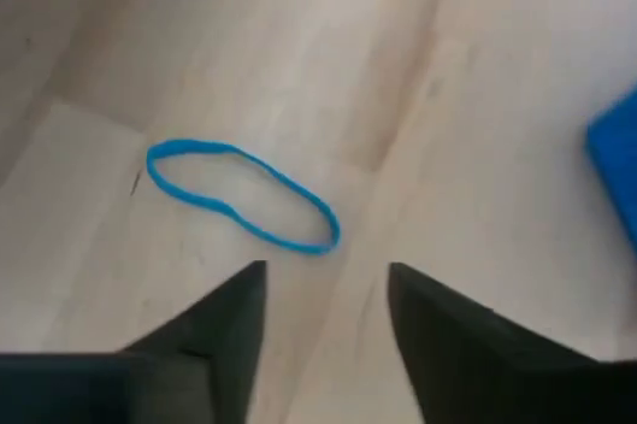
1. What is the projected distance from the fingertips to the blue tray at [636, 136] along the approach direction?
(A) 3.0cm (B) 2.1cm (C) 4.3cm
(C)
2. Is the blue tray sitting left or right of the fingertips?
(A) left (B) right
(B)
